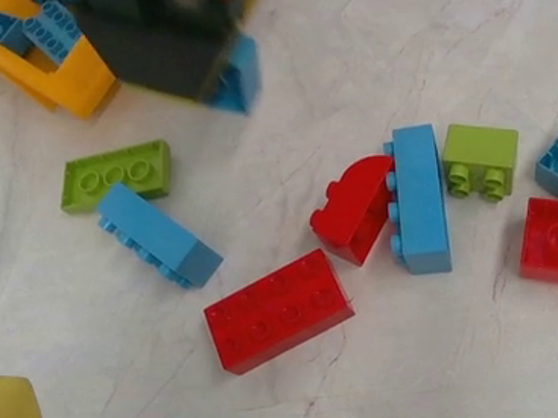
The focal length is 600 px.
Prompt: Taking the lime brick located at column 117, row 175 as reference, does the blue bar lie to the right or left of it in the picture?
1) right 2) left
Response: 1) right

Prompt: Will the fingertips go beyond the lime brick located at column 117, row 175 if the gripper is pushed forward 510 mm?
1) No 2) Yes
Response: 2) Yes

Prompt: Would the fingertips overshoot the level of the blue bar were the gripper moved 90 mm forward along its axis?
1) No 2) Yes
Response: 1) No

